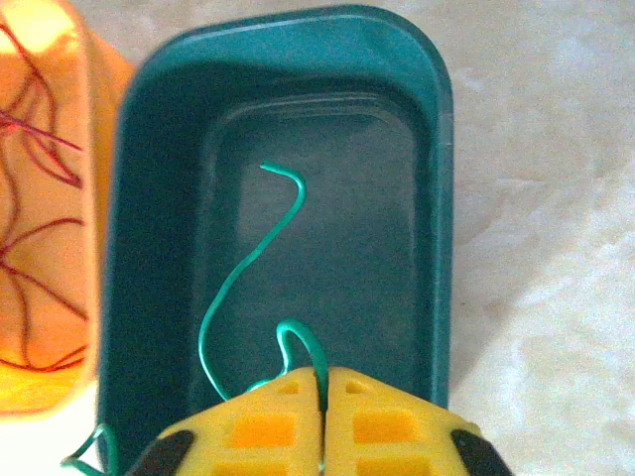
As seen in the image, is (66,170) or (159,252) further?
(66,170)

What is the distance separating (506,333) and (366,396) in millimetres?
152

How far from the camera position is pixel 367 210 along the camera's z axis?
221mm

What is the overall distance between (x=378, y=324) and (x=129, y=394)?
0.446 ft

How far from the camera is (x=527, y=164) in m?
0.20

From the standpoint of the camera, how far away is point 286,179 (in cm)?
23.6

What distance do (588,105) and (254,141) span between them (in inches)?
7.21

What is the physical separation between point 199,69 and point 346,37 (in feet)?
0.27

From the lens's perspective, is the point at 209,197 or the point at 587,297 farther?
the point at 209,197

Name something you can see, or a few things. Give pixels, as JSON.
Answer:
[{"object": "binned green cable", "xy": [239, 269]}]

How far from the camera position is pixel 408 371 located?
208 mm

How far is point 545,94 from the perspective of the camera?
201mm

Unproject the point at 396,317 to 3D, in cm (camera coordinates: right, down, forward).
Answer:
(4.3, 4.1, 21.2)

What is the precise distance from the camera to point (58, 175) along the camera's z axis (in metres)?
0.29

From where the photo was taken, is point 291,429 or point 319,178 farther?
point 319,178

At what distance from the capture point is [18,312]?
0.942 ft

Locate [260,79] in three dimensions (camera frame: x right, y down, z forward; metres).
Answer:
(-0.033, -0.093, 0.224)

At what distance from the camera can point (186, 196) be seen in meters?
0.24
